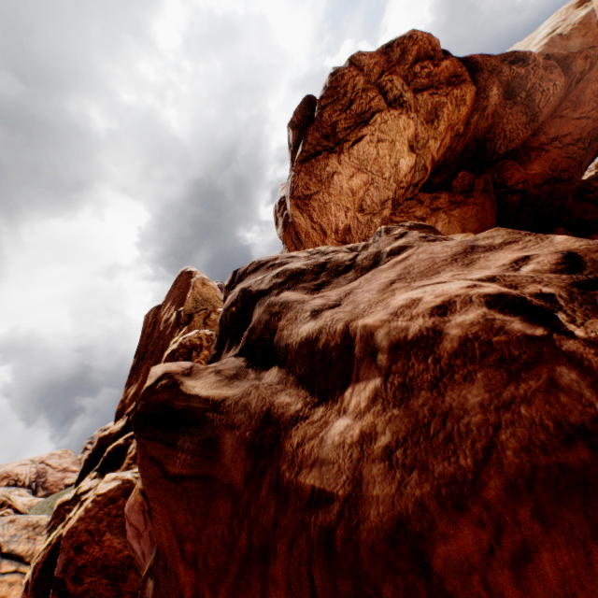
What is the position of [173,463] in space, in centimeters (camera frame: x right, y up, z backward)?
(-267, -350, -635)

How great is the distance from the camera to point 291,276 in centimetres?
1015

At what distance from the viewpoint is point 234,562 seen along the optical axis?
17.1ft

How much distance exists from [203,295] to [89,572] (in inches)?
673

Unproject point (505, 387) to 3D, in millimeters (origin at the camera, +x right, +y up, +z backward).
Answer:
(2375, -1018, -3447)

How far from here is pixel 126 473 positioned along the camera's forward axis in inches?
585

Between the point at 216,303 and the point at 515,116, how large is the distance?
109 ft

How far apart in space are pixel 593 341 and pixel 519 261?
8.30ft

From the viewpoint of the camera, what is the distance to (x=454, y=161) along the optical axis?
31500 millimetres

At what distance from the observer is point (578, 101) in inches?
1174

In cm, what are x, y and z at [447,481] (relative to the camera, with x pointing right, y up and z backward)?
(166, -205, -336)

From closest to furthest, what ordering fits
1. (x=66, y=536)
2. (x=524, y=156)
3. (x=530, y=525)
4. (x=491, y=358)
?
(x=530, y=525) → (x=491, y=358) → (x=66, y=536) → (x=524, y=156)

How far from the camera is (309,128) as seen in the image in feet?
97.7

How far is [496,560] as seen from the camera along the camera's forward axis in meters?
2.95

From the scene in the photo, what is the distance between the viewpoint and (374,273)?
25.5 ft

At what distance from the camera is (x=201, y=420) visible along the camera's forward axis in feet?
21.6

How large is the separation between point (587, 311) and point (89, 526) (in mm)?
18324

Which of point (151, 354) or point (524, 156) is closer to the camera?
point (151, 354)

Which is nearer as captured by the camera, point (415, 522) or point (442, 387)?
point (415, 522)

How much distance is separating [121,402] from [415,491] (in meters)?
28.7

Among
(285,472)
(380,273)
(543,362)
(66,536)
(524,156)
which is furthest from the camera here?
(524,156)

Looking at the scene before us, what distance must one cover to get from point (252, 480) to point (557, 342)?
509 centimetres

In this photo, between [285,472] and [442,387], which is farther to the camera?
[285,472]
